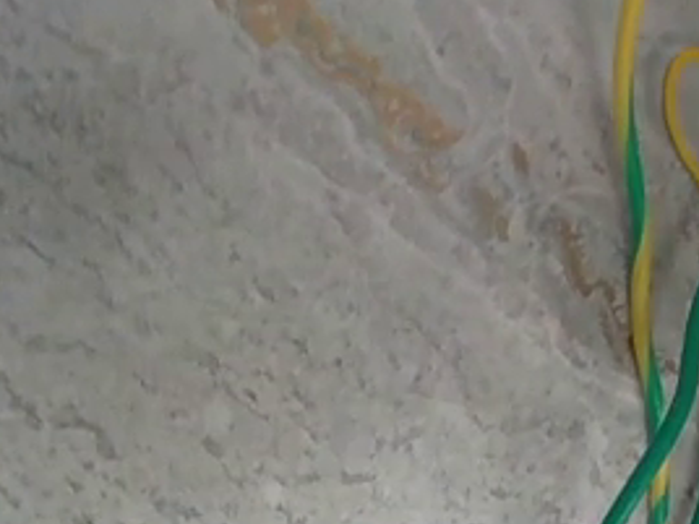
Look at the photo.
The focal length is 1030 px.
Tell me how far into the scene the surface at (376, 269) sits, measured from the camera. No need to be exact. Say it as you would aloud.

Fifteen centimetres.

How far apart, point to point, are the surface at (376, 269) and the surface at (129, 144)? No need to be exact. Say it as you would aloud.

Four centimetres.

Find the distance between the surface at (350, 272) and the camera. No need to be exact. Say it as you would aloud.

Fifteen centimetres.

Depth reading at the surface at (170, 348)? No need to be exact. Say it as you would aloud.

Fourteen centimetres.

Is the surface at (129, 144) at less than 5.9 centimetres from the camera? Reply YES or NO.

NO.

In this picture, how far from the camera is the surface at (509, 129)? No need to be exact. Say it as you would aloud.

Fifteen centimetres.

Not the pixel distance, the real one: how far is the surface at (350, 272) from the surface at (559, 254)? No need to be exact. Say it as you would aloud.

Three centimetres.

Say the depth of the surface at (559, 254). No need to be exact. Say it as you would aloud.

Sixteen centimetres.

